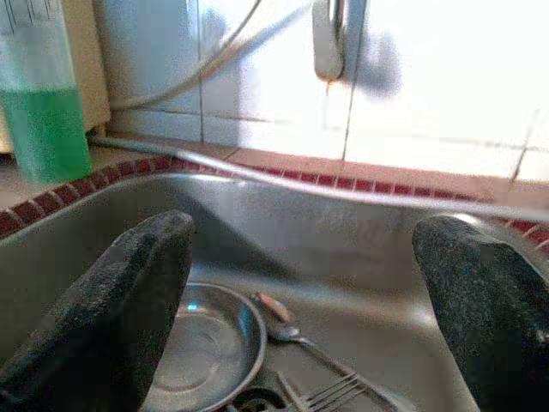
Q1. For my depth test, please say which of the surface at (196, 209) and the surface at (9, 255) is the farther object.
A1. surface at (196, 209)

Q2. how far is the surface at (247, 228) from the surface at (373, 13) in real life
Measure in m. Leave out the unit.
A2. 0.273

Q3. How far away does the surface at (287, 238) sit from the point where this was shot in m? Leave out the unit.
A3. 0.392

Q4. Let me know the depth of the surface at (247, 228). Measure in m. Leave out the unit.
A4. 0.398

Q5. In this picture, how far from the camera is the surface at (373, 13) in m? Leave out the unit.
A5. 0.369

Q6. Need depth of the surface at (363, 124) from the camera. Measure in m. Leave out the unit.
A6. 0.415

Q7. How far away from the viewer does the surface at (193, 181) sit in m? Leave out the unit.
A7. 0.393

